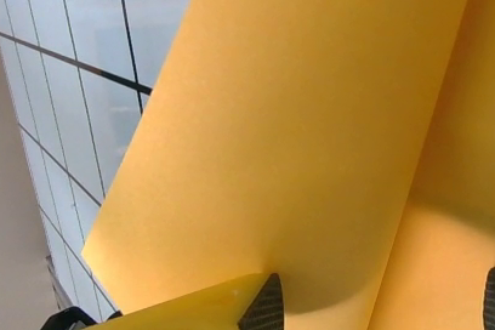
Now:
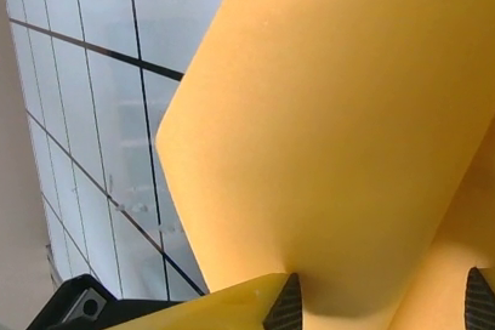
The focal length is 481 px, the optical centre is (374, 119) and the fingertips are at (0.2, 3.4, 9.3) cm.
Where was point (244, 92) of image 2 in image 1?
[244, 139]
